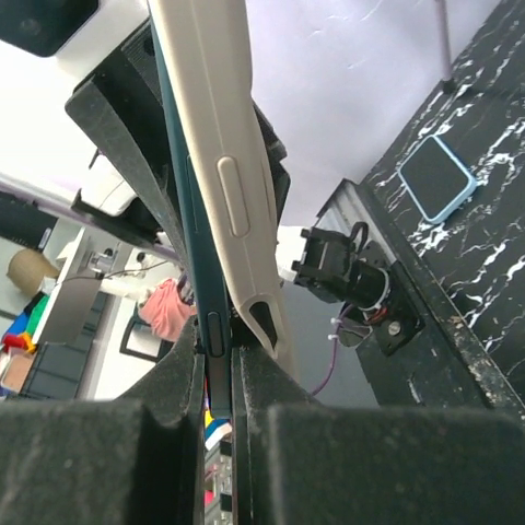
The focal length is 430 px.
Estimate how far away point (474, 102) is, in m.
0.59
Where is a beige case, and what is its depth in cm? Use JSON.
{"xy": [205, 37], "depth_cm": 7.5}
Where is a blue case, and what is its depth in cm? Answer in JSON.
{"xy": [469, 188], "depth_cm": 53.0}
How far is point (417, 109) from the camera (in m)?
0.72
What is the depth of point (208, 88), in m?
0.08
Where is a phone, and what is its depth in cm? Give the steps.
Position in the image: (433, 174)
Endpoints: (414, 200), (456, 158)
Apparent span = √((456 − 414)² + (200 − 158)²) = 59 px
True span ≈ 7.7 cm
Distance = focal length × true span / apparent span = 430 × 7.7 / 59 = 56.1 cm
